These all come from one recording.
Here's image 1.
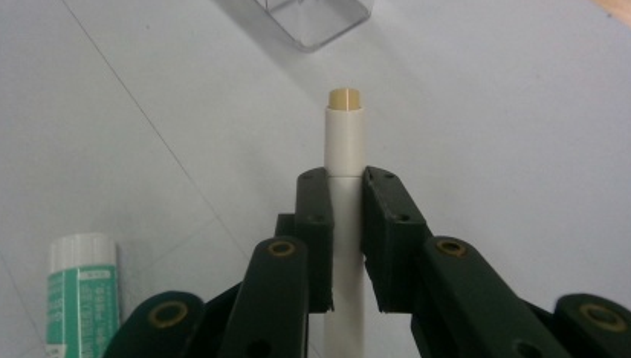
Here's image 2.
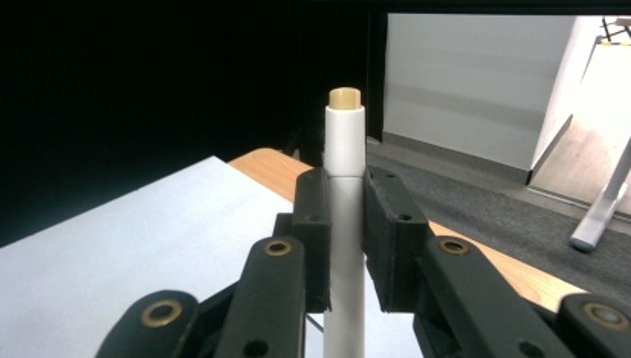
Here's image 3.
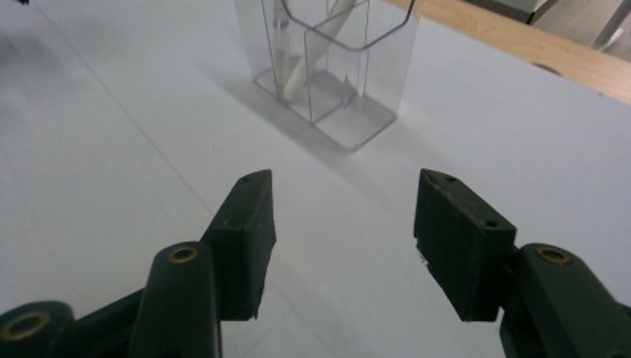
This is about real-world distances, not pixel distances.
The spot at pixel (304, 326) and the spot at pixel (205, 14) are thirty-six centimetres apart.
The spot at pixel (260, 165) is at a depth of twenty-four centimetres.
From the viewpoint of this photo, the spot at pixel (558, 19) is one hundred forty-nine centimetres away.
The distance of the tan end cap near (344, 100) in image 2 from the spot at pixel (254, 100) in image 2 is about one hundred twelve centimetres.
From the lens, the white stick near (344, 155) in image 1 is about ten centimetres away.
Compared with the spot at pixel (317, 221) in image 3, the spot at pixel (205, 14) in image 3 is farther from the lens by seventeen centimetres.
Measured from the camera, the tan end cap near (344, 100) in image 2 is ten centimetres away.
